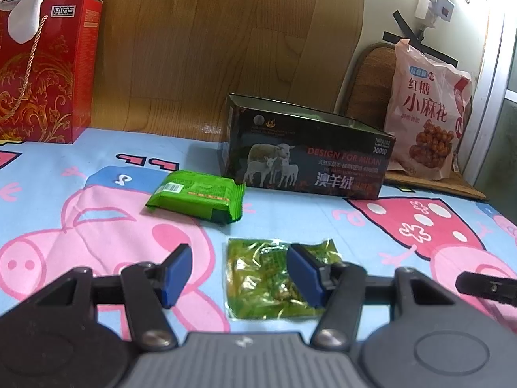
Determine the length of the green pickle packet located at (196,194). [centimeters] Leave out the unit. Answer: 7.2
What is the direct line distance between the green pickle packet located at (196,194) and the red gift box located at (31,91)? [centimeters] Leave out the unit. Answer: 27.1
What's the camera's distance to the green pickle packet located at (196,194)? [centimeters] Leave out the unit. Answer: 24.1
